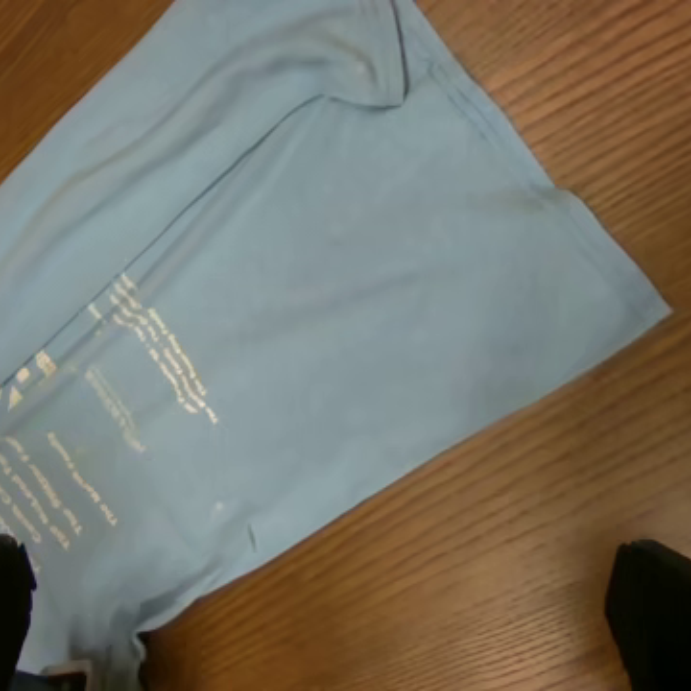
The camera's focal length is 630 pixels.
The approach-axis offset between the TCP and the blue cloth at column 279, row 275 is 30.2 cm.
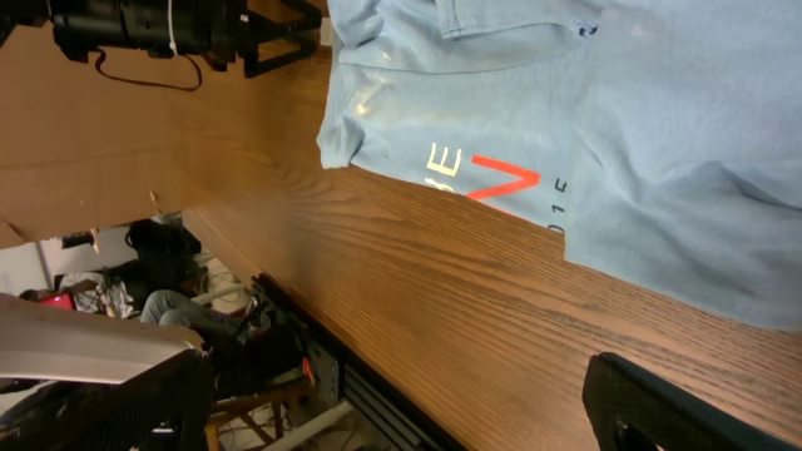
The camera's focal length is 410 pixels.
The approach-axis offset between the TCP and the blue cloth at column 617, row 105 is 15.4 cm.
